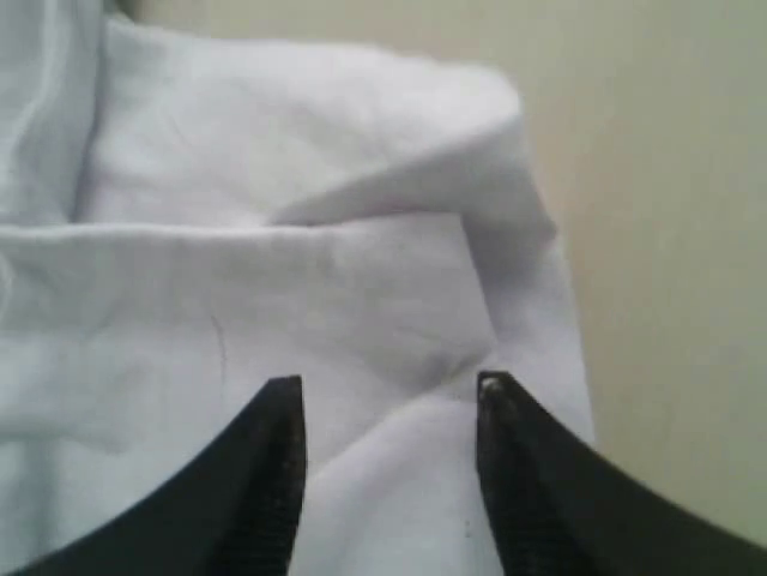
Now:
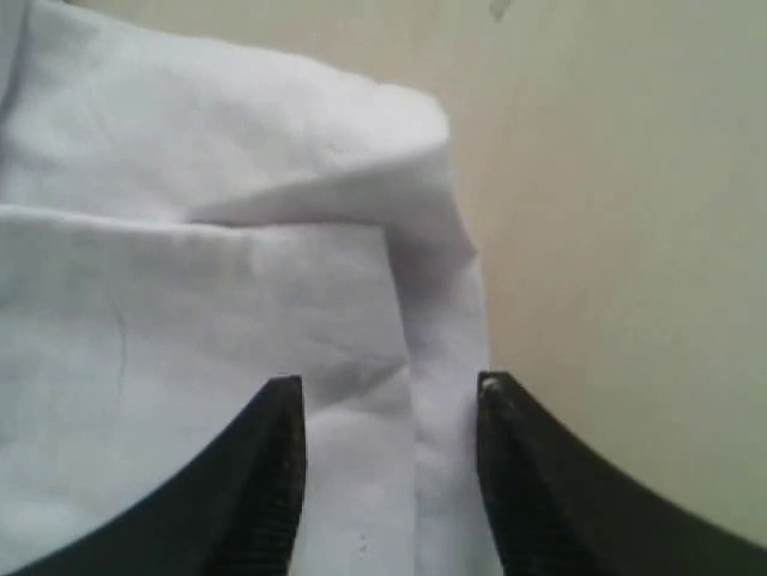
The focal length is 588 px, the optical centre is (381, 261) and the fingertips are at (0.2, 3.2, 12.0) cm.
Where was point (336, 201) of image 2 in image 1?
[411, 190]
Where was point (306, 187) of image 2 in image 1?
[380, 179]
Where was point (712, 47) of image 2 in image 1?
out of view
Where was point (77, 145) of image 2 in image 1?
[163, 161]
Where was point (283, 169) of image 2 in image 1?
[357, 163]
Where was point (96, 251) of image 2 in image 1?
[189, 260]
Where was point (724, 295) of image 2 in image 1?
out of view
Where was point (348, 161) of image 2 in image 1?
[418, 149]
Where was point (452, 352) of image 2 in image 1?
[540, 334]
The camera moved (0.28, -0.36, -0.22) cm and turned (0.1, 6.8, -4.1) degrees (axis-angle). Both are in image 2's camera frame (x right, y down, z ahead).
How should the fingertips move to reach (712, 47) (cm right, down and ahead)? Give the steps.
Same point in image 1: out of view, so can't triangulate
Depth ≈ 10.6 cm
Right of the camera = (x − centre x) × depth / focal length = (712 − 381) × 10.6 / 588 = 6.0 cm
Down from the camera = (y − centre y) × depth / focal length = (47 − 261) × 10.6 / 588 = -3.9 cm
From the fingertips = (right, down, depth) − fingertips = (6.0, -3.9, 10.6) − (0.2, 3.2, 12.0) = (5.8, -7.1, -1.4) cm
Between the fingers? no
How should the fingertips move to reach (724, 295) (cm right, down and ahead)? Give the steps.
Same point in image 1: out of view, so can't triangulate
Depth ≈ 11.7 cm
Right of the camera = (x − centre x) × depth / focal length = (724 − 381) × 11.7 / 588 = 6.8 cm
Down from the camera = (y − centre y) × depth / focal length = (295 − 261) × 11.7 / 588 = 0.7 cm
From the fingertips = (right, down, depth) − fingertips = (6.8, 0.7, 11.7) − (0.2, 3.2, 12.0) = (6.6, -2.5, -0.3) cm
Between the fingers? no
